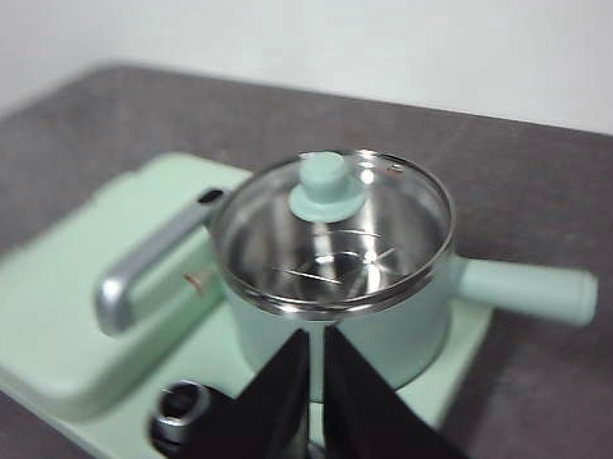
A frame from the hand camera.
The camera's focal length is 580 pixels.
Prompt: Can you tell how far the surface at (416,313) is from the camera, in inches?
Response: Roughly 13.3 inches.

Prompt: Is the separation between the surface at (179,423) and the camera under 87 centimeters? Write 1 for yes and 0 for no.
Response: 1

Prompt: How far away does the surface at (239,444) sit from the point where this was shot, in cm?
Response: It's roughly 7.9 centimeters from the lens.

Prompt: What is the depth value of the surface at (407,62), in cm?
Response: Close to 73.9 centimeters.

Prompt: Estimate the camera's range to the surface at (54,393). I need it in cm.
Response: That's 36.9 centimeters.

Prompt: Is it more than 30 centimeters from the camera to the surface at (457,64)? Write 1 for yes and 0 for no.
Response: 1

